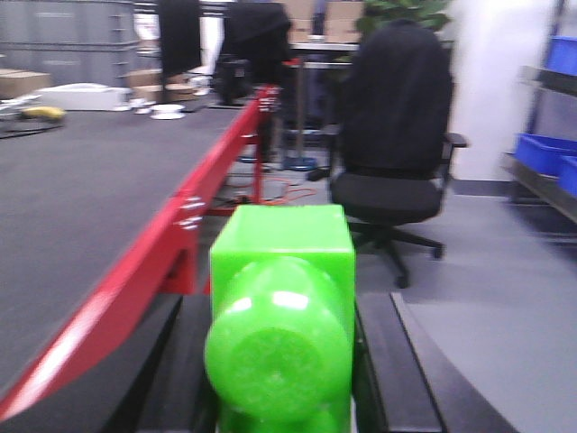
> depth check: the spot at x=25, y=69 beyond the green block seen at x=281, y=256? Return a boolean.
True
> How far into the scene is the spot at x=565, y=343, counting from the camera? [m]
1.642 metres.
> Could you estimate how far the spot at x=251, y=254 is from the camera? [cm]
9.3 centimetres.
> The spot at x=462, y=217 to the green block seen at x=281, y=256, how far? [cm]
269.4 centimetres.
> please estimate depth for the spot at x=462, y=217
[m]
2.569 metres.
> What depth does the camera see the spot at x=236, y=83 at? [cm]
195.1 centimetres.
